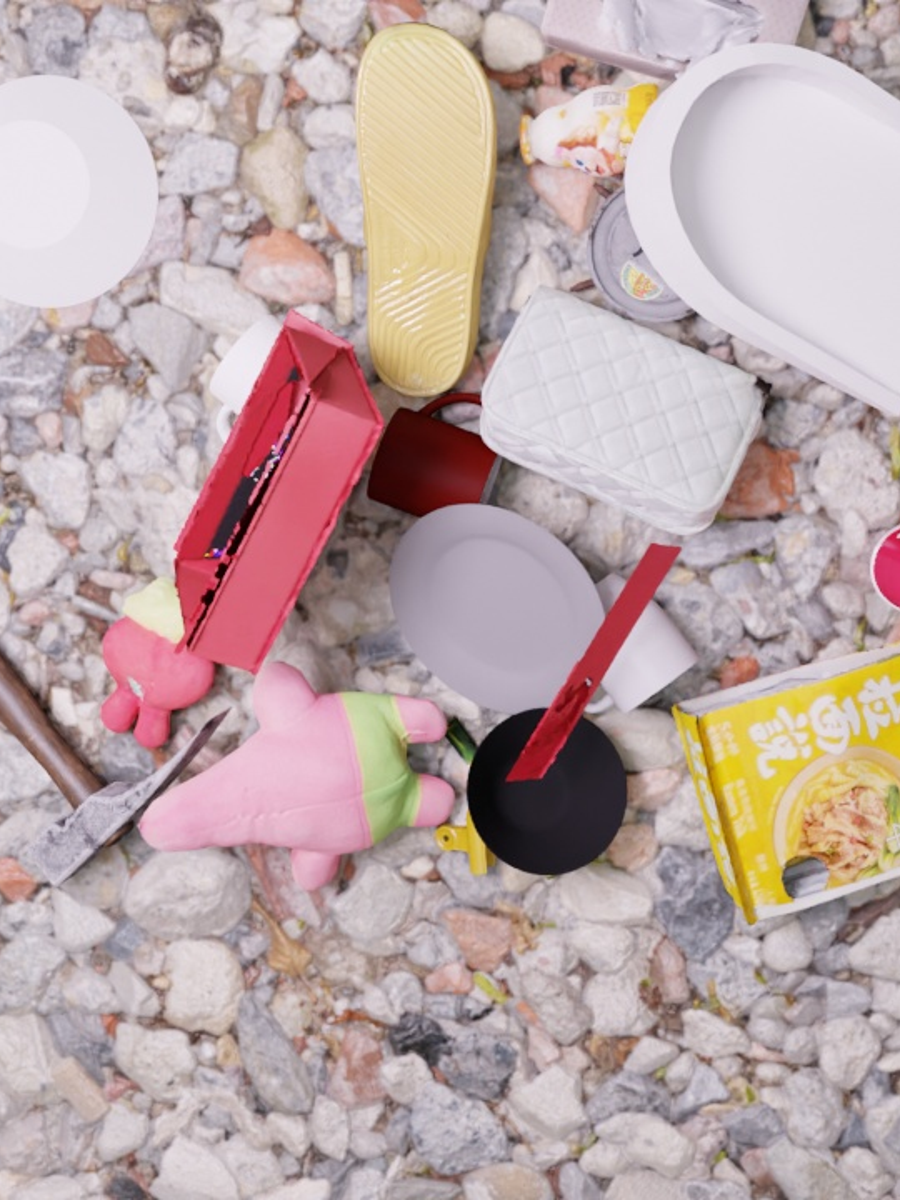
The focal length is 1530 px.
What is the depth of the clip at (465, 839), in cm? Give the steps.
Edge pixels: (451, 823), (481, 876)
True size ≈ 4.7 cm
Size in the image = √((481 - 451)² + (876 - 823)²) = 61 px
Depth = focal length × true size / size in the image = 1530 × 4.7 / 61 = 117.9 cm
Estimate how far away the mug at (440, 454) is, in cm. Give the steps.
Edge pixels: (371, 461), (498, 461)
True size ≈ 9.5 cm
Size in the image = 498 - 371 = 127 px
Depth = focal length × true size / size in the image = 1530 × 9.5 / 127 = 114.4 cm
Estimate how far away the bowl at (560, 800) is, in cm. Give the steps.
Edge pixels: (544, 709), (544, 875)
True size ≈ 12.6 cm
Size in the image = 875 - 709 = 166 px
Depth = focal length × true size / size in the image = 1530 × 12.6 / 166 = 116.1 cm
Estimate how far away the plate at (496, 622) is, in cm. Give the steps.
Edge pixels: (396, 545), (578, 659)
True size ≈ 16.0 cm
Size in the image = √((578 - 396)² + (659 - 545)²) = 215 px
Depth = focal length × true size / size in the image = 1530 × 16.0 / 215 = 113.9 cm
